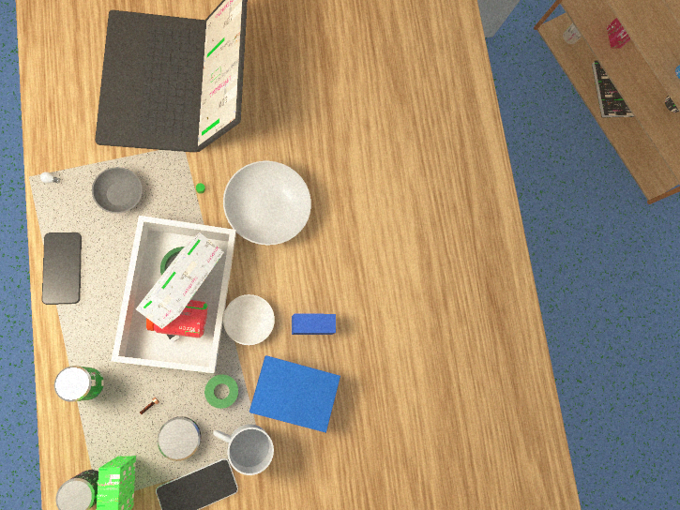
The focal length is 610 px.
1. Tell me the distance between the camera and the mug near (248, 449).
About 1.27 m.
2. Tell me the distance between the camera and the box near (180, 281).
About 1.16 m.
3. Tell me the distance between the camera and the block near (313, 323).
About 1.30 m.
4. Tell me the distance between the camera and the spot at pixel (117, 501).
About 1.05 m.
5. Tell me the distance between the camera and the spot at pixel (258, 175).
About 1.38 m.
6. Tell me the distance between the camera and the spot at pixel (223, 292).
About 1.26 m.
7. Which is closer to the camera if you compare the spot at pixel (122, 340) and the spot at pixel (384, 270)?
Should be the spot at pixel (122, 340).
